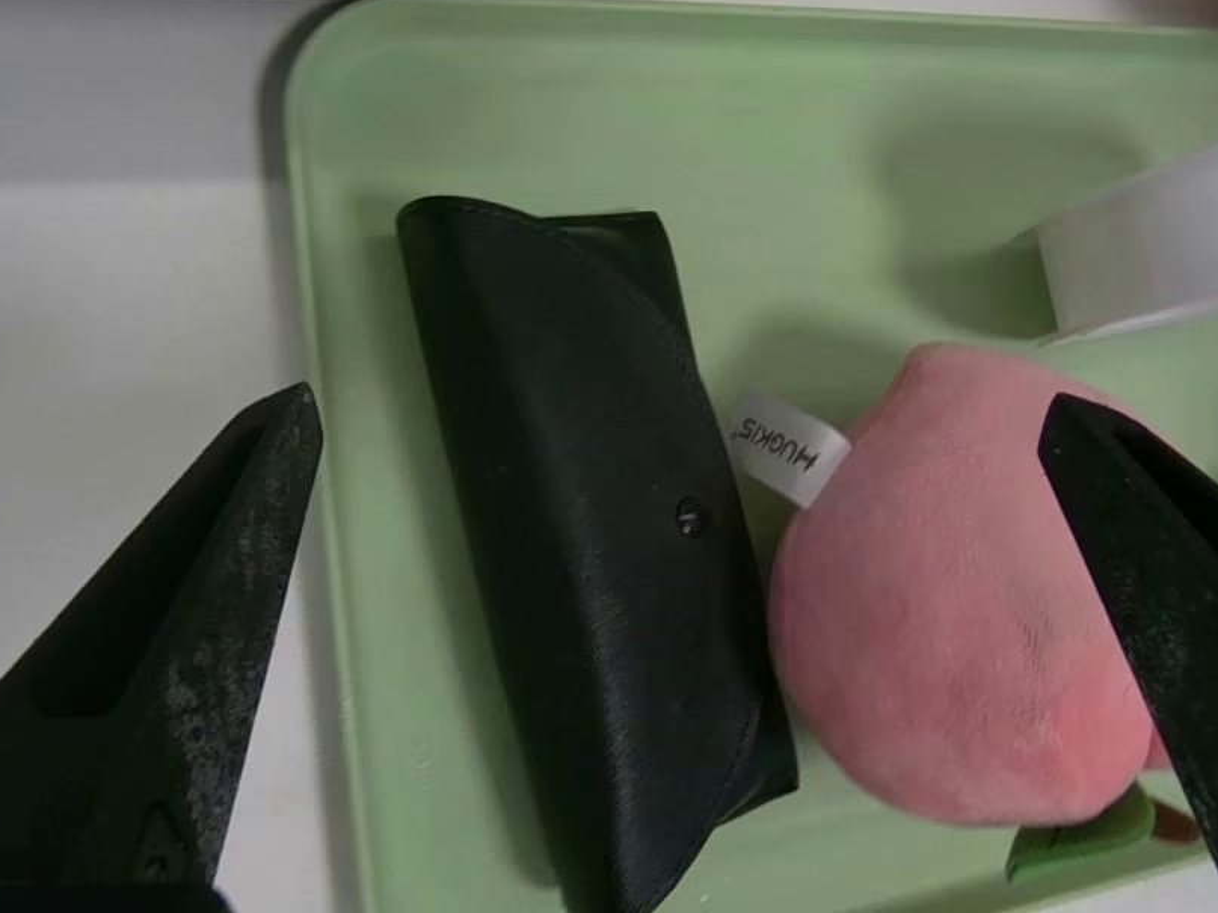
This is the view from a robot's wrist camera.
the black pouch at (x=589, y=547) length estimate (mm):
156
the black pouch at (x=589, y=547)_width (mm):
67
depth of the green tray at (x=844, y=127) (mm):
296
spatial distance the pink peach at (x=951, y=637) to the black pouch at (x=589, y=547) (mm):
80
